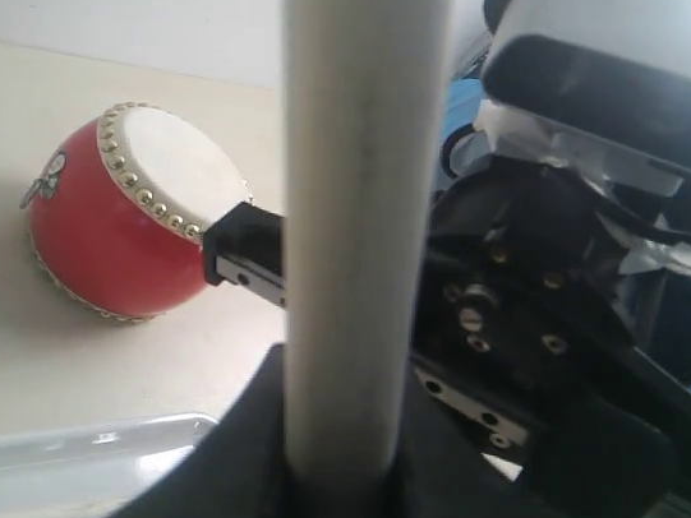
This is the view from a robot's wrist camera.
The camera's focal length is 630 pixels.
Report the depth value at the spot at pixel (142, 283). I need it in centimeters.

Approx. 38.3 centimeters

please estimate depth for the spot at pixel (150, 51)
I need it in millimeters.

Approx. 649 millimeters

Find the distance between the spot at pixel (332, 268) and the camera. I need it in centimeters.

Approx. 6.5 centimeters

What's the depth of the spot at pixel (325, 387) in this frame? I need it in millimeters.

Approx. 74 millimeters

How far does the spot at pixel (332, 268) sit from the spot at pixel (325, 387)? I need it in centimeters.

Approx. 1.6 centimeters

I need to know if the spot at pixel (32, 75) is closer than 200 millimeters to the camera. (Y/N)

N

